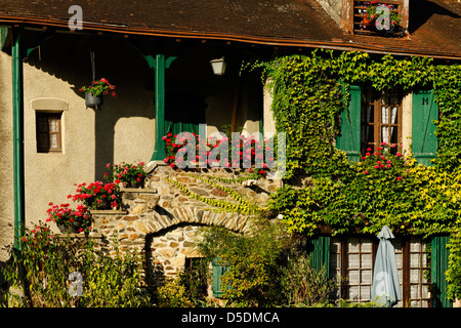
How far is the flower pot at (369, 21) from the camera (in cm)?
1286.7
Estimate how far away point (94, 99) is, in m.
11.891
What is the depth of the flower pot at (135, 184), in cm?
1129.7
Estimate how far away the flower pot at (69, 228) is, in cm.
1106.2
